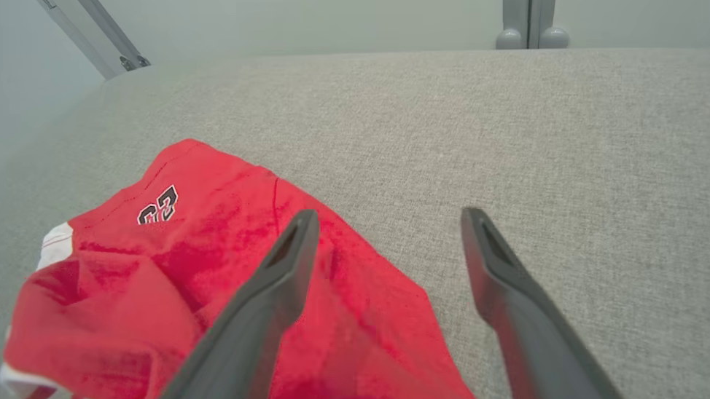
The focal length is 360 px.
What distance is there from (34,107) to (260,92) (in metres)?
0.758

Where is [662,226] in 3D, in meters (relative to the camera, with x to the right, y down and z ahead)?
(0.144, 0.013, 0.158)

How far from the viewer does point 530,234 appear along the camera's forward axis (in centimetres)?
17.5

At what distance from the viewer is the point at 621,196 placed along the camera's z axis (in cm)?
17.4

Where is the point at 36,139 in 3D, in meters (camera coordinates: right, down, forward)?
(-0.421, -0.080, 0.485)

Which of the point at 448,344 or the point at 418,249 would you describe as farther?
the point at 418,249

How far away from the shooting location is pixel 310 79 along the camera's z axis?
0.352 meters

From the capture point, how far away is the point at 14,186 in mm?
400

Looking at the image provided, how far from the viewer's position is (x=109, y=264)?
0.201 m

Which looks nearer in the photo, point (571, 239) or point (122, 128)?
point (571, 239)

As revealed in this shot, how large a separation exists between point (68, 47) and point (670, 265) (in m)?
1.122

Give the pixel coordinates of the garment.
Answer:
(216, 307)

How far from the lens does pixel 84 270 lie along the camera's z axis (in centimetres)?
20.1

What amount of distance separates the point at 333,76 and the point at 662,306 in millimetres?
298

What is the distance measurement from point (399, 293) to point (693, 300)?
0.121 meters

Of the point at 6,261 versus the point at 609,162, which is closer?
the point at 609,162

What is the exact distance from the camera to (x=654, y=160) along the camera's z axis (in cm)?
18.2

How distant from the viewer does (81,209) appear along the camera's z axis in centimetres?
31.5
